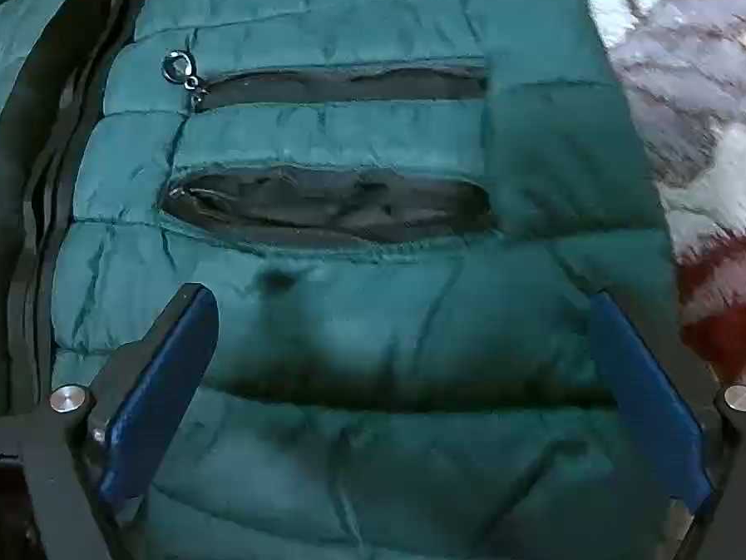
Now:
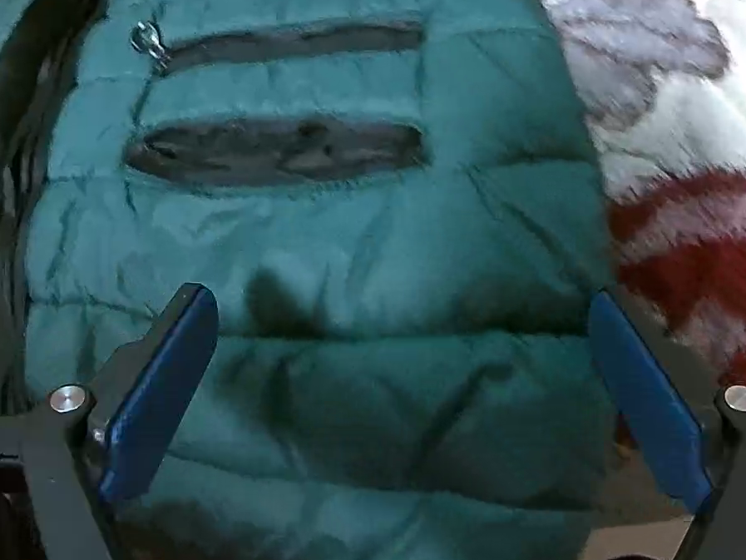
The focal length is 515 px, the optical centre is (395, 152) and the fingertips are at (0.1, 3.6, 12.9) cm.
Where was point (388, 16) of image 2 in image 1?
[447, 59]
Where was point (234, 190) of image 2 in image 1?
[285, 249]
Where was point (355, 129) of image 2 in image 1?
[417, 186]
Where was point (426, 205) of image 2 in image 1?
[497, 275]
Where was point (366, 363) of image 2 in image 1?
[434, 436]
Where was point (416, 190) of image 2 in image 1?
[486, 257]
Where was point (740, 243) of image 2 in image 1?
out of view
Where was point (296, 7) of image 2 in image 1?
[345, 43]
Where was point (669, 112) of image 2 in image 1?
[727, 166]
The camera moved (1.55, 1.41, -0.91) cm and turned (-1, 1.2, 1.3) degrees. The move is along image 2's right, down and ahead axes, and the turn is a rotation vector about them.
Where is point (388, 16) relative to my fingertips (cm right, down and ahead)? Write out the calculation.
Match in image 1: (447, 59)
Lens distortion: small
With the camera's turn undone = (447, 59) rotated by (1, -1.2, -1.3) degrees = (434, 49)
Parallax in x = 434 − 388 = 46 px
Pixels from centre = 434 − 395 = 39 px
Depth = (focal length × move right − pixels from centre × move ahead) / parallax = (515 × 1.55 − 39 × (-0.91)) / 46 = (798.25 − (-35.49)) / 46 = 833.74 / 46 = 18.1 cm
Right of the camera = (x − centre x) × depth / focal length = (388 − 395) × 18.1 / 515 = -0.2 cm
Down from the camera = (y − centre y) × depth / focal length = (16 − 152) × 18.1 / 515 = -4.8 cm
From the fingertips = (right, down, depth) − fingertips = (-0.2, -4.8, 18.1) − (0.1, 3.6, 12.9) = (-0.3, -8.4, 5.2) cm
Is that point where the fingertips would close? no
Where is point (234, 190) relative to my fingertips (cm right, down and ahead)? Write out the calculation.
Match in image 1: (285, 249)
Lens distortion: small
With the camera's turn undone = (285, 249) rotated by (1, -1.2, -1.3) degrees = (276, 243)
Parallax in y = 243 − 190 = 53 px
Pixels from centre = 243 − 152 = 91 px
Depth = (focal length × move down − pixels from centre × move ahead) / parallax = (515 × 1.41 − 91 × (-0.91)) / 53 = (726.15 − (-82.81)) / 53 = 808.96 / 53 = 15.3 cm
Right of the camera ≈ -5.0 cm
Down from the camera ≈ 1.2 cm
From the fingertips = (right, down, depth) − fingertips = (-5.0, 1.2, 15.3) − (0.1, 3.6, 12.9) = (-5.1, -2.4, 2.4) cm
Is that point where the fingertips would close? no
